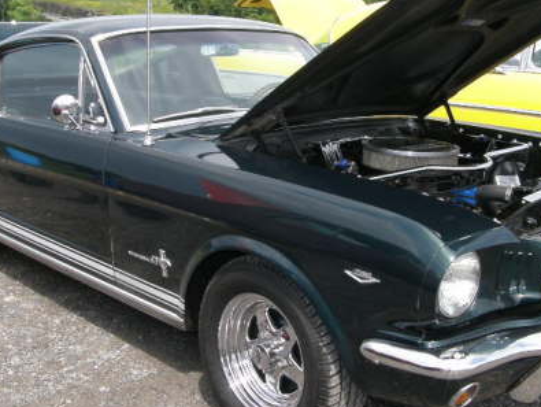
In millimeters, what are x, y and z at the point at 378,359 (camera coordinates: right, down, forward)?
(339, 487, 2265)

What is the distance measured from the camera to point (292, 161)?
2.96 m

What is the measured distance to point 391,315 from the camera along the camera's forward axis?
2.27 metres

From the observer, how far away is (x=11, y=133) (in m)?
3.90

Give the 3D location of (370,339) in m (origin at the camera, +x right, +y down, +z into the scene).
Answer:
(0.32, 0.43, 2.31)

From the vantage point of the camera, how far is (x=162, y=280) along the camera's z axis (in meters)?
3.08

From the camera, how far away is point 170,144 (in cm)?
311

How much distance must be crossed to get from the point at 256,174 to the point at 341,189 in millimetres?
353

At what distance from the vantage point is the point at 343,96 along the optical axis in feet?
10.9

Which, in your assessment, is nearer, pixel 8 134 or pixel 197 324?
pixel 197 324

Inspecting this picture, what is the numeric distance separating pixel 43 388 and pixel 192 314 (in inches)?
31.2

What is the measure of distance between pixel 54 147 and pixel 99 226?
51 centimetres

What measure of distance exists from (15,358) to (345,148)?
6.19 ft

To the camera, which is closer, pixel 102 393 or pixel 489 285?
pixel 489 285

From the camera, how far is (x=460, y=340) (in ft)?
7.41

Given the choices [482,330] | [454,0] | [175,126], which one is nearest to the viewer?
[482,330]

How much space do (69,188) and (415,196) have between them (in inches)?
69.2

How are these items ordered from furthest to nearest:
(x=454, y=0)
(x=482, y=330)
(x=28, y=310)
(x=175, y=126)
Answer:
(x=28, y=310) > (x=175, y=126) > (x=454, y=0) > (x=482, y=330)

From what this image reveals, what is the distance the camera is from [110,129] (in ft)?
11.0

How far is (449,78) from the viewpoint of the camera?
3.74 m

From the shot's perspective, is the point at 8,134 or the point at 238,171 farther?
the point at 8,134

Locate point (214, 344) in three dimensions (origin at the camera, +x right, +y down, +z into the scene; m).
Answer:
(-0.22, 0.55, 2.88)

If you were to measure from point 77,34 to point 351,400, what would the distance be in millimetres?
2316
